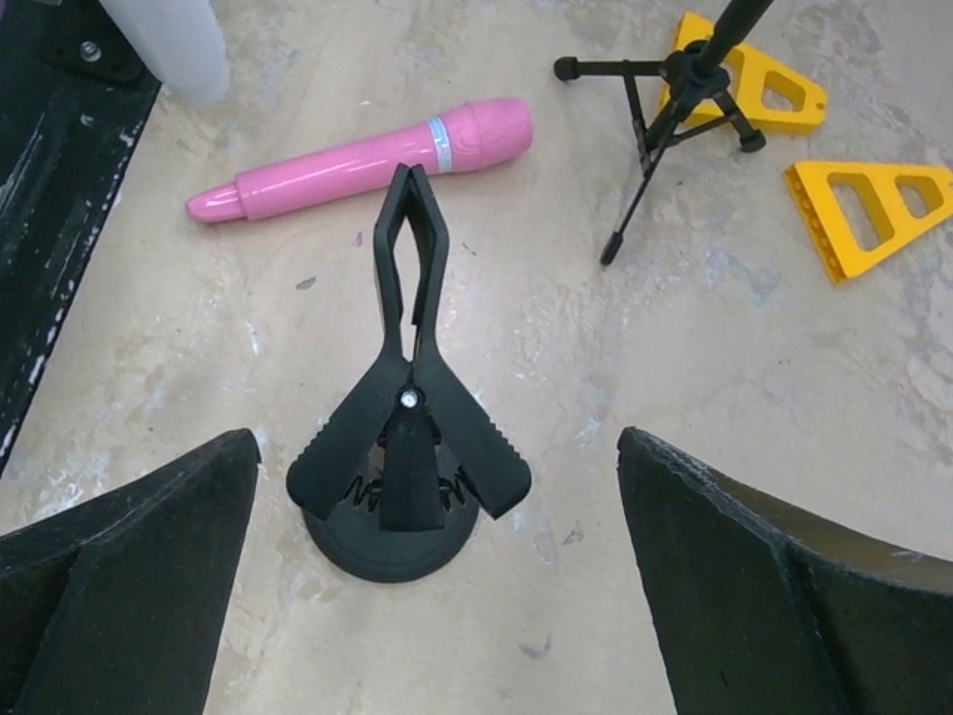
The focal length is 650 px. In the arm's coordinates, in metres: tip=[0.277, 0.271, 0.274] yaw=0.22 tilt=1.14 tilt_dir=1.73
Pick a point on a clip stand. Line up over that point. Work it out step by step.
Clip stand: at (408, 449)
Spot straight below the gripper: (432, 480)
Gap right in the image ~ -0.006 m
Gap up in the image ~ 0.004 m
Image right, in the arm's axes = (cos(yaw), sin(yaw)) = (cos(0.22), sin(0.22)) = (0.976, 0.218)
Image up, in the arm's axes = (-sin(yaw), cos(yaw)) = (-0.218, 0.976)
Move = gap right * image right + gap up * image up = -0.006 * (0.976, 0.218) + 0.004 * (-0.218, 0.976) = (-0.007, 0.003) m
Goal = tip + move = (0.277, 0.271) + (-0.007, 0.003) = (0.270, 0.274) m
Distance to move = sqrt((-0.007)**2 + 0.003**2) = 0.008 m
Lined up to begin with (within 0.02 m)? 0.008 < 0.02, so yes
